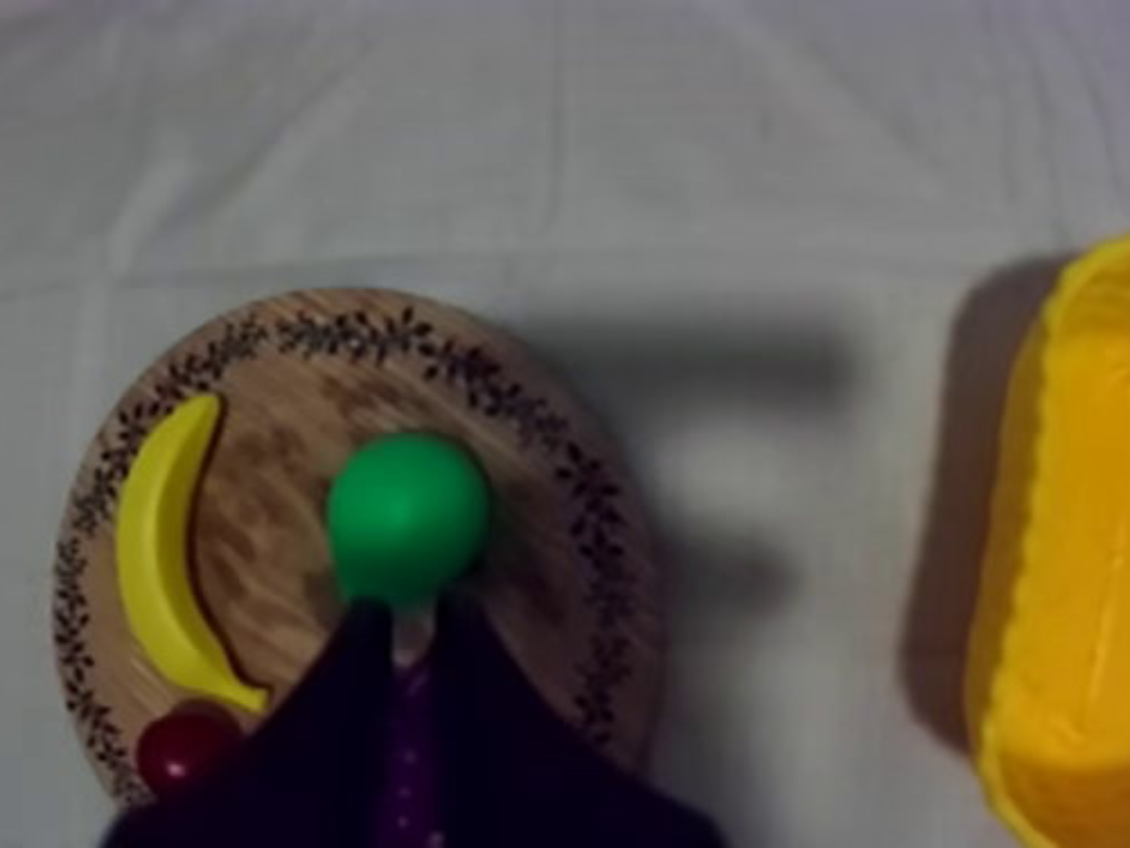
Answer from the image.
**To be placed on the board near x=339, y=334, does the pear have to go down or up in the frame?**
up

**Is the pear skinnier than 10 cm? True or false?**
True

